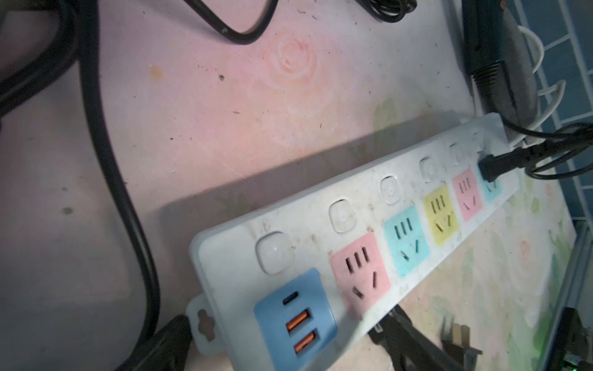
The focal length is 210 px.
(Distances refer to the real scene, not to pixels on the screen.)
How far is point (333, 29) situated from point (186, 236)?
6.65 inches

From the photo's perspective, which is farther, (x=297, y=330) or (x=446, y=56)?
(x=446, y=56)

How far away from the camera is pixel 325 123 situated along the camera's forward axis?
14.5cm

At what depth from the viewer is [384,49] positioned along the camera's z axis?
0.181m

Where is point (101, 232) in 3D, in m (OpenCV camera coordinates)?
(-0.080, 0.014, 0.088)

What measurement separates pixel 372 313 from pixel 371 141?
116 mm

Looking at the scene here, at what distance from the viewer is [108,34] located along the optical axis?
0.095 meters

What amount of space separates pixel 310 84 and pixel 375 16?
9.8cm

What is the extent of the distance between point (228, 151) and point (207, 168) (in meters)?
0.014

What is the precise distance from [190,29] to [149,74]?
1.32 inches

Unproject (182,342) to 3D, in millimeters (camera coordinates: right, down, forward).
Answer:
(-43, 54, 83)

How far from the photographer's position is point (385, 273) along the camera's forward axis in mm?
110

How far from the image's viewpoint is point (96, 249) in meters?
0.087

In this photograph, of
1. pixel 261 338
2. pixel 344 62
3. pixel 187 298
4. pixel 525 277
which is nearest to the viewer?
pixel 261 338

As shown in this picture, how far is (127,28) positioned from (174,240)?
9.6 centimetres

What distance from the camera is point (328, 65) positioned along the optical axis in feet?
0.496

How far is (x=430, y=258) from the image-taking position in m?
0.125

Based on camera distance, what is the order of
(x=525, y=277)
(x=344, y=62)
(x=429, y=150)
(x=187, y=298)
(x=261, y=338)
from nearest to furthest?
(x=261, y=338)
(x=187, y=298)
(x=429, y=150)
(x=344, y=62)
(x=525, y=277)

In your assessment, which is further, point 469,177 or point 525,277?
point 525,277

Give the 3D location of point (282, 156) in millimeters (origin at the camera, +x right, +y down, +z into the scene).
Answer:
(-5, -23, 128)

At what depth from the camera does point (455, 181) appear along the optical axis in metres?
0.148

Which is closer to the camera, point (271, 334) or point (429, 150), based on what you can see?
point (271, 334)

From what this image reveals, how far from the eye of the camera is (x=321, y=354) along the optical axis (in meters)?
0.088
